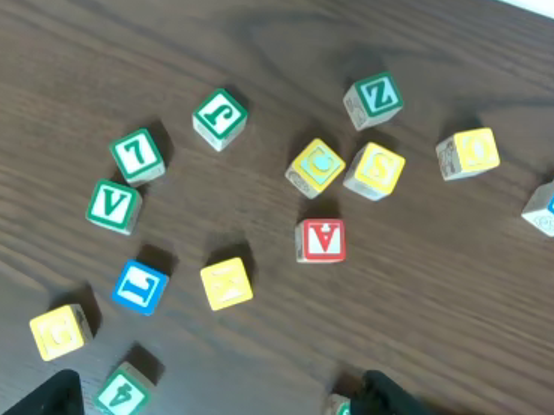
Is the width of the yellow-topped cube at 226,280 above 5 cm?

no

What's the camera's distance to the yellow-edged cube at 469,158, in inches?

14.0 in

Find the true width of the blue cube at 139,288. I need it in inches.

1.3 in

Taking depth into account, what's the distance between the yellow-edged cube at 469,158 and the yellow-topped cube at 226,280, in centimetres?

20.0 cm

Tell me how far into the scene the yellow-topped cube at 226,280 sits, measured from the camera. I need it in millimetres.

340 mm

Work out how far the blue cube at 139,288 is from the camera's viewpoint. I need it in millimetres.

339 mm

